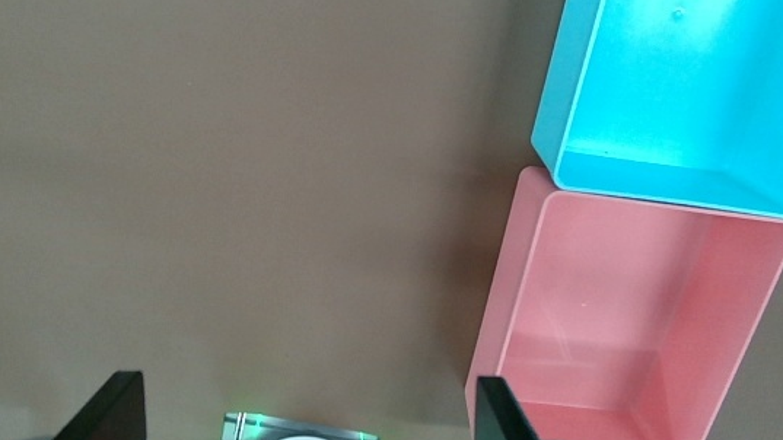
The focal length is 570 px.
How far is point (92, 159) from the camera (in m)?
0.585
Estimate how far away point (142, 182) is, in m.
0.594
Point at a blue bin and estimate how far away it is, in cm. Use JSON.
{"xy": [680, 89], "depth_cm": 56.8}
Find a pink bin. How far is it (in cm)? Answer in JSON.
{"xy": [626, 308], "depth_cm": 65.1}
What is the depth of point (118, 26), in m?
0.540
